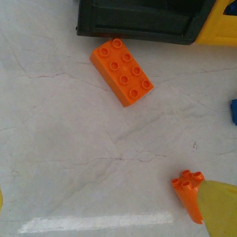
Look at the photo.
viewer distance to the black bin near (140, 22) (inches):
7.0
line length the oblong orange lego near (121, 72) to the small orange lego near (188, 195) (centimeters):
13.4
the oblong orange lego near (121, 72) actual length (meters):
0.063
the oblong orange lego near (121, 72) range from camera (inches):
7.4
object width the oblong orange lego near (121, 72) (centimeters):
3.6
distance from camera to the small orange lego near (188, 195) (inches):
7.3
